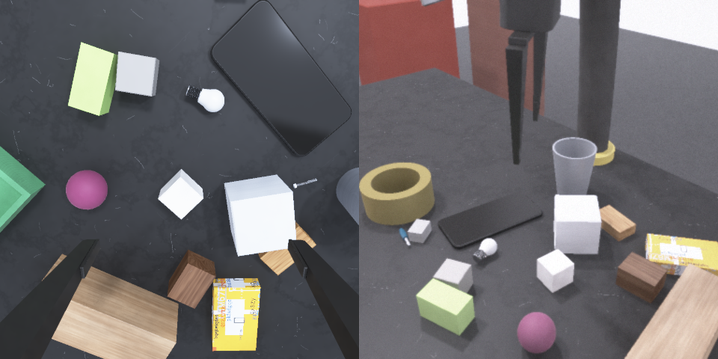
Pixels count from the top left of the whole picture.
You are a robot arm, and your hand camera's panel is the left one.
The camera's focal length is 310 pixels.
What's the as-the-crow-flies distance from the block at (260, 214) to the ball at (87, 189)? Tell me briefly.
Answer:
Roughly 177 millimetres.
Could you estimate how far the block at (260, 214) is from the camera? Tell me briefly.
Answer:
About 300 millimetres from the camera.
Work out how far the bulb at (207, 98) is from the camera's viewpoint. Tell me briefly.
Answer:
Somewhere near 308 millimetres.
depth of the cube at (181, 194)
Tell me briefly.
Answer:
Somewhere near 326 millimetres.
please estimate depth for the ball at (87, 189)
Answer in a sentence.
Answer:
I'd estimate 321 millimetres.
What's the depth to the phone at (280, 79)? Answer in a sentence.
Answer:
It's roughly 311 millimetres from the lens.
